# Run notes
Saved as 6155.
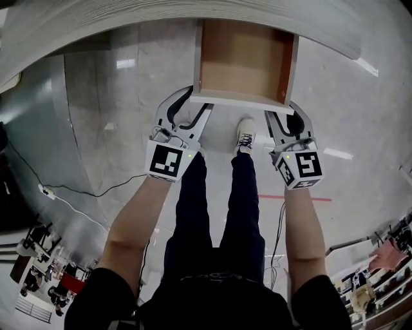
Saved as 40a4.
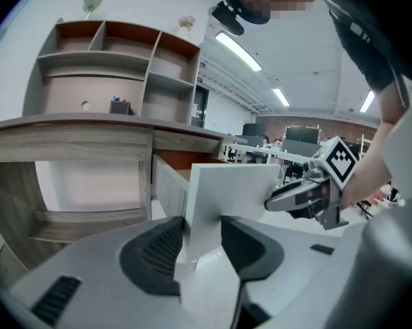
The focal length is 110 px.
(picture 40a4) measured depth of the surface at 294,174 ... 1.73 meters
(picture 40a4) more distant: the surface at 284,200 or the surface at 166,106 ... the surface at 166,106
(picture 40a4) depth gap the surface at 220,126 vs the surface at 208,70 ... 1.07 meters
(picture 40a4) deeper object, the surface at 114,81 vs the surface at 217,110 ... the surface at 217,110
